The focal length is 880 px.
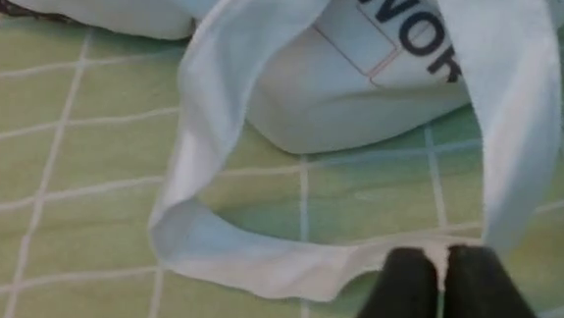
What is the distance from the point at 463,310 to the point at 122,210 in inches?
9.79

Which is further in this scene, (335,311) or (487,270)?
(335,311)

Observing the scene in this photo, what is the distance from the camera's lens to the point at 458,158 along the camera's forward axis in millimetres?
323

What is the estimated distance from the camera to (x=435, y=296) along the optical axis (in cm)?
10.0

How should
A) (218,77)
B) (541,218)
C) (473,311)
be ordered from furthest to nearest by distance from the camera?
1. (541,218)
2. (218,77)
3. (473,311)

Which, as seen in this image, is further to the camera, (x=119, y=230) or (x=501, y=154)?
(x=119, y=230)

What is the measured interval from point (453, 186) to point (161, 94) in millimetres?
132

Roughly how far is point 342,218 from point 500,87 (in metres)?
0.105

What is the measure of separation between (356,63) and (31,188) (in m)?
0.139

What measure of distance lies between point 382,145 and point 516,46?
0.119m

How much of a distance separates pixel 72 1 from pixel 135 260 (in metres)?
0.113

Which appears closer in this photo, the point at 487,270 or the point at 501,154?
the point at 487,270

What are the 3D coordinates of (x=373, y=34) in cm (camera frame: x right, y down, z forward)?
(2.8, -3.9, 27.4)

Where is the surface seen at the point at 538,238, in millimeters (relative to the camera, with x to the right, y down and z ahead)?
(84, 27, 288)

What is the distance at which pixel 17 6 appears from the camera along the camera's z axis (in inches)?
16.24

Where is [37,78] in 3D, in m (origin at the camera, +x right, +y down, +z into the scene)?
(-0.102, -0.035, 0.396)

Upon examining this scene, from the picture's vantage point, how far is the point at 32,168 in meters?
0.356

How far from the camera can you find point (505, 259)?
11.16 inches

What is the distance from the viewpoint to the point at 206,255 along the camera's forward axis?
0.306 meters

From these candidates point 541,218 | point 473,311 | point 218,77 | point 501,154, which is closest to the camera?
point 473,311

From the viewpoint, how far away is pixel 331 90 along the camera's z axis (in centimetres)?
28.6

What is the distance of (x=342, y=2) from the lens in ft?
0.880

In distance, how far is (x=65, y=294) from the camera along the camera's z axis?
309mm
